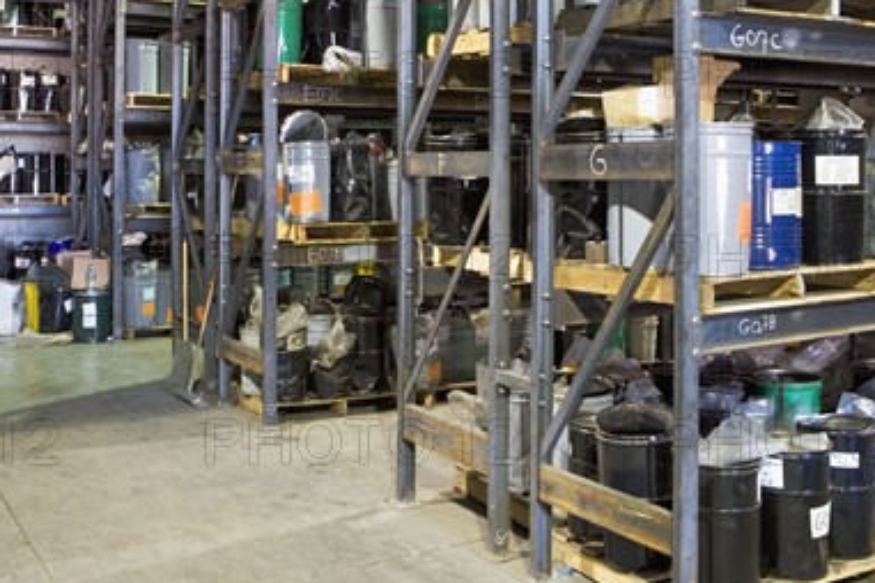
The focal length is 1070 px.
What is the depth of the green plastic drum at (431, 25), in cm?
681.6
